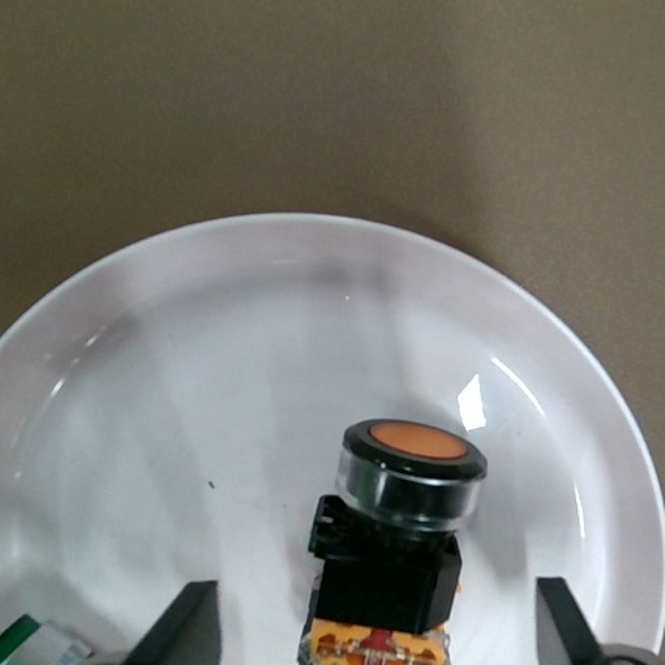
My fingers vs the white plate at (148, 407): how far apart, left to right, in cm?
5.8 centimetres left
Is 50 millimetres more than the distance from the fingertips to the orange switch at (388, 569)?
yes
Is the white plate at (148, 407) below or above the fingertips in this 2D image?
above
